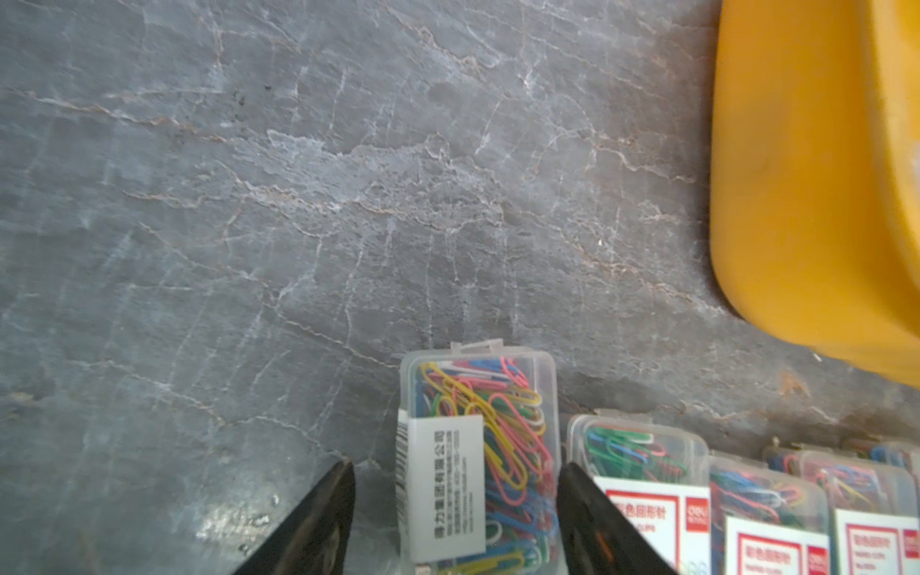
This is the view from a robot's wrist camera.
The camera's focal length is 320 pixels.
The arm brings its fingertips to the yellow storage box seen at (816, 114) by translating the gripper 0.13 metres right, 0.09 metres up and 0.06 metres forward.
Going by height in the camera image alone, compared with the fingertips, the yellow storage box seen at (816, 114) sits higher.
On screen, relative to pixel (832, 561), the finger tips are higher.
